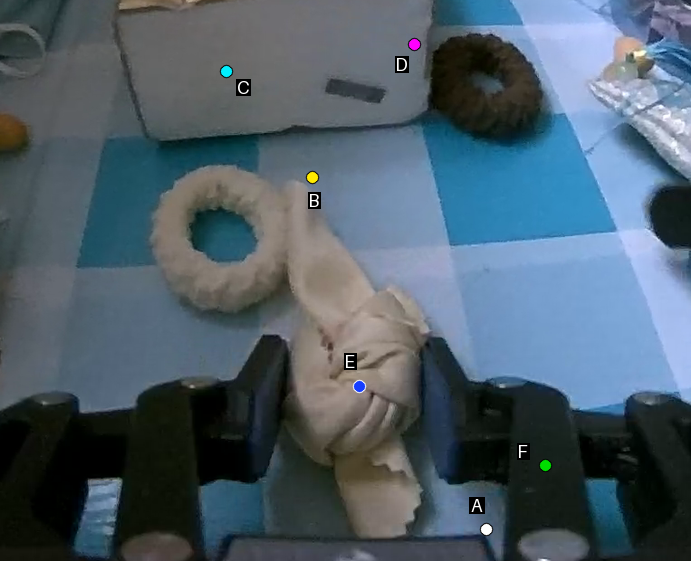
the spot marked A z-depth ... 138 mm.
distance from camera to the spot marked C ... 191 mm.
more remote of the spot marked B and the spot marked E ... The spot marked B.
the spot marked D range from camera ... 193 mm.
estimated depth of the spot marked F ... 78 mm.
